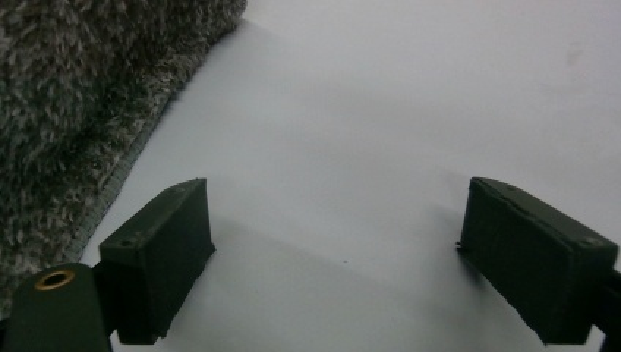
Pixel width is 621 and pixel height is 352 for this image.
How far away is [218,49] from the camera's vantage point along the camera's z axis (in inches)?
5.88

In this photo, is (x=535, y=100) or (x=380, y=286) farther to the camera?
(x=535, y=100)

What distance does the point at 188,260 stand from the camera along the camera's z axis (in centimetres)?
8.3

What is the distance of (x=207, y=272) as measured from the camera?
0.09 meters

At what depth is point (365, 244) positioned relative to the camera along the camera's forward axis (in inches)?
4.07

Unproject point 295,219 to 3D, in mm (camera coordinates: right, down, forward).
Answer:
(-5, 15, 108)

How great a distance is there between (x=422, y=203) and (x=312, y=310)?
51 millimetres

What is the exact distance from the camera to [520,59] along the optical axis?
14.0cm

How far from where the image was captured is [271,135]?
4.89 inches

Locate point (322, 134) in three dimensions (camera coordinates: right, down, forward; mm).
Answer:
(5, -16, 124)

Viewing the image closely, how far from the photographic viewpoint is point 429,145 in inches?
4.73

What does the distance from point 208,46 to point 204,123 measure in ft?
0.16

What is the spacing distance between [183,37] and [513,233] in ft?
0.50

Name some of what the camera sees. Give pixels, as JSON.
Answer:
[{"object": "grey cloth", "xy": [81, 94]}]

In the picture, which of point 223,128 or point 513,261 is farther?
point 223,128

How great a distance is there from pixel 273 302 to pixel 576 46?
16.9cm

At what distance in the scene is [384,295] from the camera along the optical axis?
0.10m

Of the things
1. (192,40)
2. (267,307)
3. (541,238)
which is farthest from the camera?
(192,40)
